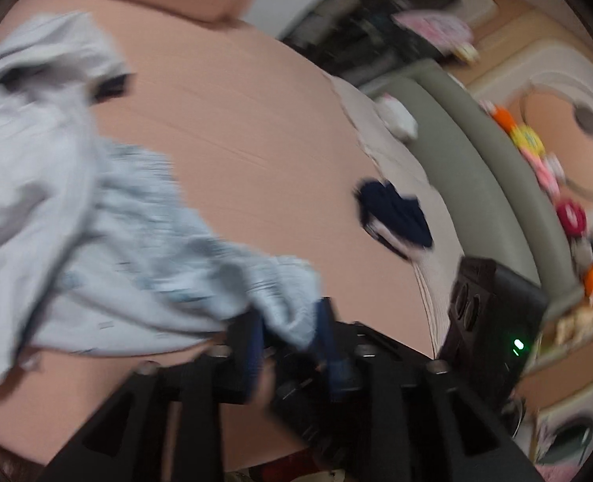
the point at (399, 51) / the grey-green padded rail near (485, 169) distance: 1422 millimeters.
farther of the point at (221, 83) and the elastic waistband near (168, 256): The point at (221, 83).
direct distance the point at (151, 263)–the elastic waistband near (168, 256): 14 millimeters.
camera depth of the point at (195, 263): 160 millimeters.
depth to the grey-green padded rail near (485, 169): 785 millimeters.
the point at (322, 274) observed depth: 310 millimeters.
the point at (151, 263) distance to camera: 149 millimeters.
